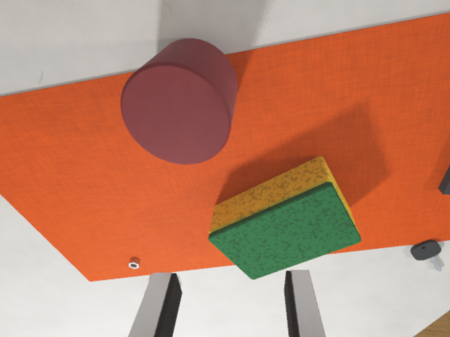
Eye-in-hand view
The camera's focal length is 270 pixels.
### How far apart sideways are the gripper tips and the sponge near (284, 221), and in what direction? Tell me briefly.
Probably 3.2 cm right.

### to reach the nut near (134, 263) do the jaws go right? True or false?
false

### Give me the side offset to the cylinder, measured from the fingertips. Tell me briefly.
From here, 2.2 cm left.

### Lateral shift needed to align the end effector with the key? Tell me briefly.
18.8 cm right, roughly.

